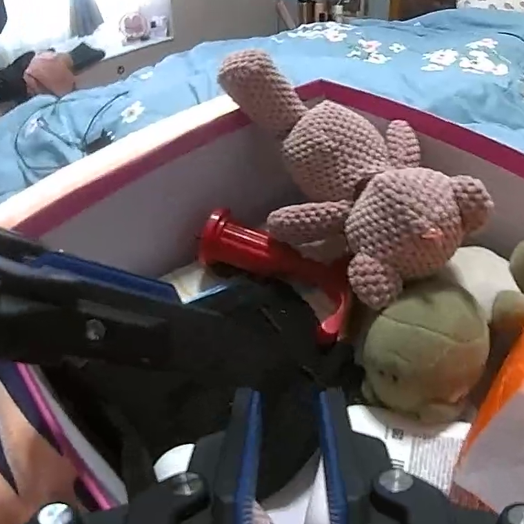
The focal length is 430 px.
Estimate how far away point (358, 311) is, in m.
0.215
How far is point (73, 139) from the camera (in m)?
0.775
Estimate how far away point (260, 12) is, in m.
2.333
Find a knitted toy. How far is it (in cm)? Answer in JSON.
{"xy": [402, 216], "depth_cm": 16.6}
